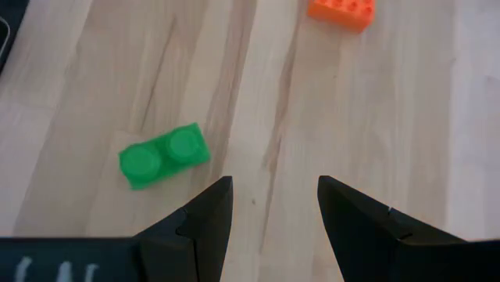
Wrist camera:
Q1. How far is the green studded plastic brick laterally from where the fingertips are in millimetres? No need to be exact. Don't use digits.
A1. left seventy-eight millimetres

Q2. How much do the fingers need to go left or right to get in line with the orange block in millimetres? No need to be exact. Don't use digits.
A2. right eighty-eight millimetres

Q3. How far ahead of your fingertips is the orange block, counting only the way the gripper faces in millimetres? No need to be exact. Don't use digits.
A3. one hundred seventy-eight millimetres

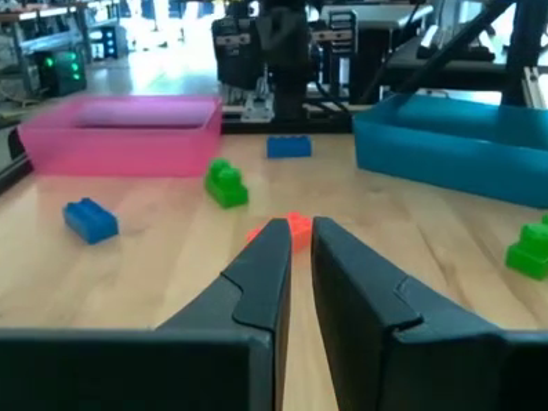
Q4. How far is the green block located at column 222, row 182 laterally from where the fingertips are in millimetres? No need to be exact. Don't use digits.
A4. left fifty-two millimetres

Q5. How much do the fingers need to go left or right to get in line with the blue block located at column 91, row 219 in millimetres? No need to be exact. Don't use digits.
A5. left one hundred seventy-nine millimetres

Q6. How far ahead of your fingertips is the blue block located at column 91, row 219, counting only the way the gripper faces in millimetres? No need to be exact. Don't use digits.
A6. three hundred five millimetres

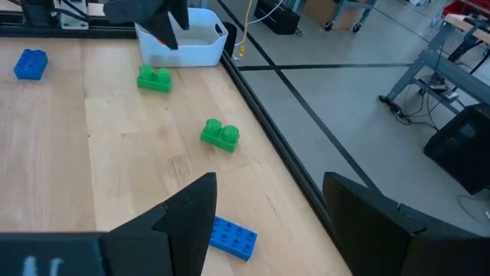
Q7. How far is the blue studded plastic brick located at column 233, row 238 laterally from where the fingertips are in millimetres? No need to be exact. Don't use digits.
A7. left twenty-seven millimetres

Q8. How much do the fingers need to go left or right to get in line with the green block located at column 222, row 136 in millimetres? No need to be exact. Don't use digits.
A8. left fifty-two millimetres

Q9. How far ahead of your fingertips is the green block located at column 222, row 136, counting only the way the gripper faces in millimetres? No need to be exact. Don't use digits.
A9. three hundred one millimetres

